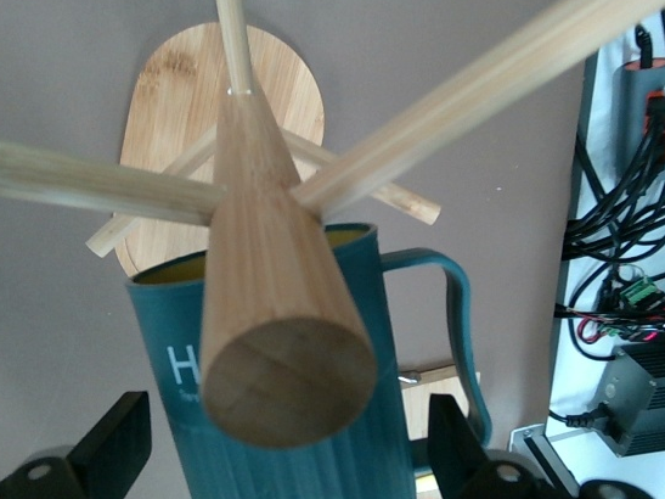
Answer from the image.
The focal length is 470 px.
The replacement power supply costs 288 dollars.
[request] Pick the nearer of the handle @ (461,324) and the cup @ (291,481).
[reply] The cup.
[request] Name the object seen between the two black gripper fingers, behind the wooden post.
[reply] A teal mug
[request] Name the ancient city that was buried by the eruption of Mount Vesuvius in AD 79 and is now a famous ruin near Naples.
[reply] The city was Pompeii.
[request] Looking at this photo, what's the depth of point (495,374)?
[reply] 0.503 meters.
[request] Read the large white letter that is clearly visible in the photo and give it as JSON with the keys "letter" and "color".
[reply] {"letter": "H", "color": "white"}
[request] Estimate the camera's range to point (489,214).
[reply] 0.409 meters.
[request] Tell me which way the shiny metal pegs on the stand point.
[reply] The pegs are wooden, not metal.
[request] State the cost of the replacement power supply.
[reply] 288 dollars
